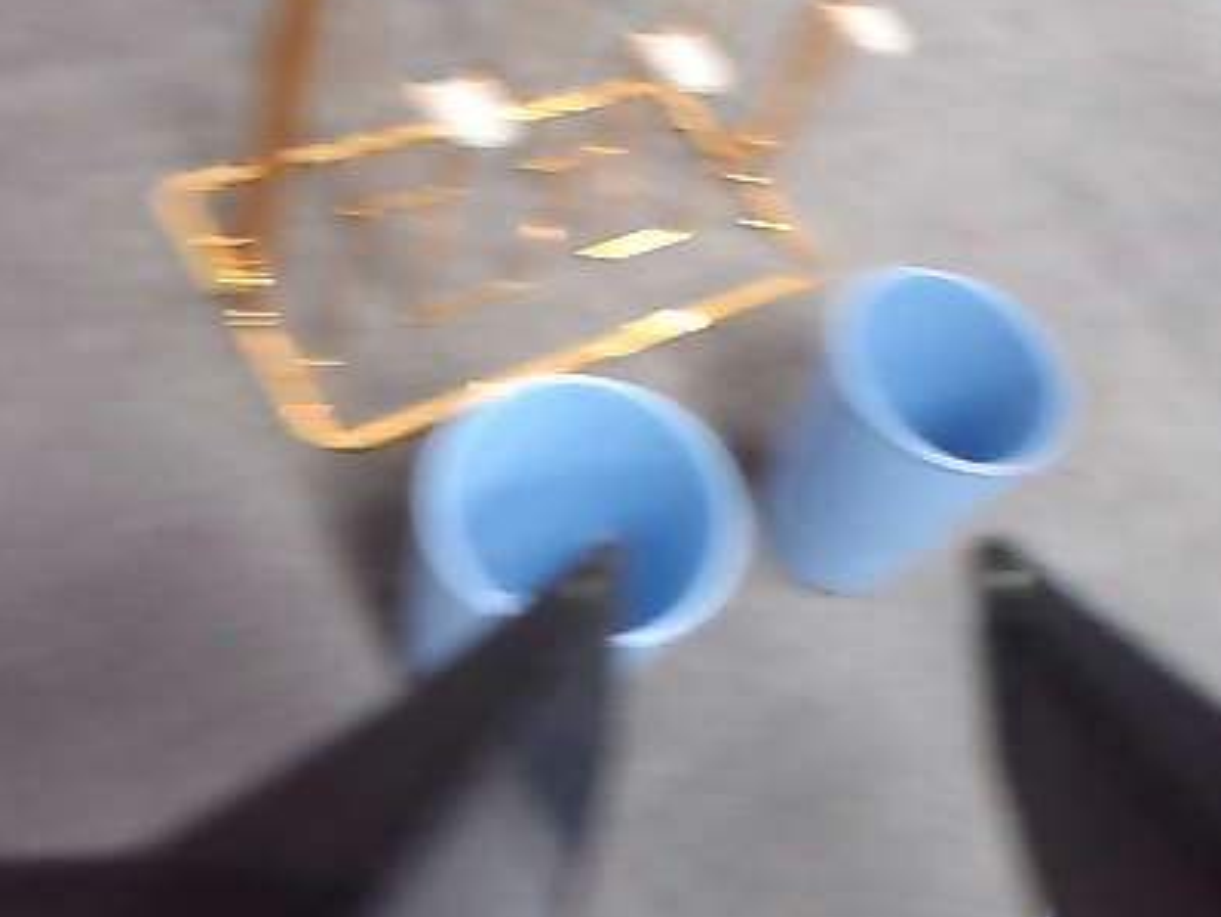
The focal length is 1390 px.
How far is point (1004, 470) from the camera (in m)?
0.434
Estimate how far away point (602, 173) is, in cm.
59.5
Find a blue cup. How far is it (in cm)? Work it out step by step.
Location: (937, 403)
Edge pixels: (761, 508), (1027, 316)
Size in pixels = sqrt((1027 - 761)^2 + (508 - 316)^2) = 328 px
Real size ≈ 12.1 cm
Depth = focal length * real size / size in pixels = 1390 * 12.1 / 328 = 51.3 cm
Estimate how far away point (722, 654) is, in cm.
47.5
